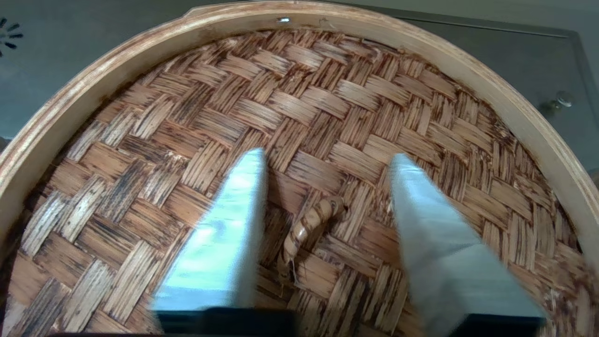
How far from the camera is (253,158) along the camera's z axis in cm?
13.3
